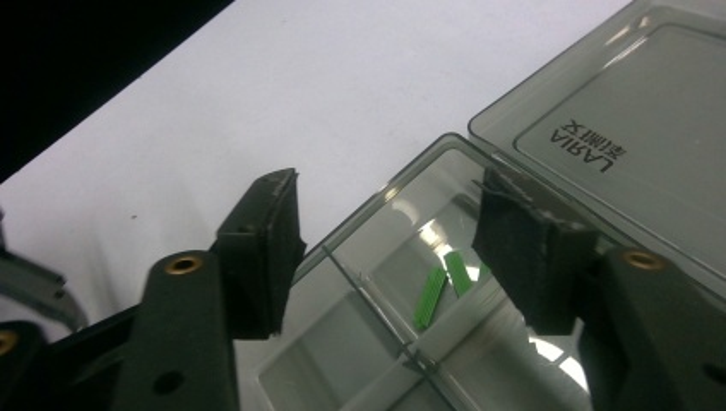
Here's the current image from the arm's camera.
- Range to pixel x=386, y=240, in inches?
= 6.8
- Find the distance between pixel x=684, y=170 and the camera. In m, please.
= 0.145
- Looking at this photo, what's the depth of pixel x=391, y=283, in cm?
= 16.2
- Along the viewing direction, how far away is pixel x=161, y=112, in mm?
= 285
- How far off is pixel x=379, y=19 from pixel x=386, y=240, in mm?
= 164
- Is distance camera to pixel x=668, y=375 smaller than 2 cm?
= no
